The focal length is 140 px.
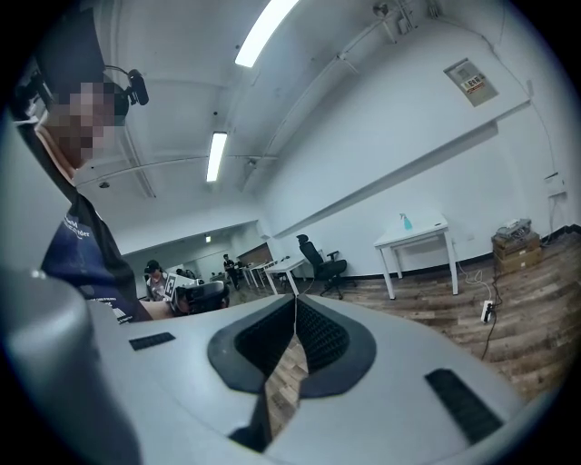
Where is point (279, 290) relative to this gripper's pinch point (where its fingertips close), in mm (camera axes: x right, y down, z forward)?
(-414, 1632, 3428)

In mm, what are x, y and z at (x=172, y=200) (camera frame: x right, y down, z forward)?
(-3171, -740, 2834)

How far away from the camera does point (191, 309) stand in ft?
0.858

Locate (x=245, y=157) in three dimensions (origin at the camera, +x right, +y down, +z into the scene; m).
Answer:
(-1.020, -1.481, 2.572)

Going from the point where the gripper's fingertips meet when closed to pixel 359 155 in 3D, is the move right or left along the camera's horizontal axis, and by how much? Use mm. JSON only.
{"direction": "right", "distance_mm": 935}

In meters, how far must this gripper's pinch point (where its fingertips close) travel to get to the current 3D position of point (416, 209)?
2.108

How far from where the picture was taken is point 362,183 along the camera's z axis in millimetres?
1789

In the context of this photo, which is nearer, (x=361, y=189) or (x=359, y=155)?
(x=359, y=155)

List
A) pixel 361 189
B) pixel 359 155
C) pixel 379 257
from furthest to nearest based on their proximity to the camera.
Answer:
1. pixel 361 189
2. pixel 359 155
3. pixel 379 257

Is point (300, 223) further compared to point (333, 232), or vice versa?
point (300, 223)

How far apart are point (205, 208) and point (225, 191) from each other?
81.2cm

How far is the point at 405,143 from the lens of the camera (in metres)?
1.217

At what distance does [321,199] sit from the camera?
2.416 meters

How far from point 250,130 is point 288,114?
0.835 meters

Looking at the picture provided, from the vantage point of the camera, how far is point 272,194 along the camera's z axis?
358.3 centimetres

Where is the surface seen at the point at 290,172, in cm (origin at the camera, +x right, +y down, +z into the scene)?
(-7.8, -123.3, 285.0)

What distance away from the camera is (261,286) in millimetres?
4342

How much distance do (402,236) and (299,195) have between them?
81.43 inches

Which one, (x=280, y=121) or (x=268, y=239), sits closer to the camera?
(x=280, y=121)

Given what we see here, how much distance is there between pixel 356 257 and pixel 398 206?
1.136 m

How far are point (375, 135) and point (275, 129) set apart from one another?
1.933 metres

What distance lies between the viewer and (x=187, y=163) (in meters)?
2.356

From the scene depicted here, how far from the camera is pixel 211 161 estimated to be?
1970mm

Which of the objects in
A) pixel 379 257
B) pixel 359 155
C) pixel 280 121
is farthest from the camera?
pixel 280 121

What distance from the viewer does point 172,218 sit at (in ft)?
9.116

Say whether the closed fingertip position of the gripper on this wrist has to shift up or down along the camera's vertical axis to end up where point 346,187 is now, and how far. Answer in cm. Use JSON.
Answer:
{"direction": "up", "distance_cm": 69.0}

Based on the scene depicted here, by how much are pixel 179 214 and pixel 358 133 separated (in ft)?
13.753
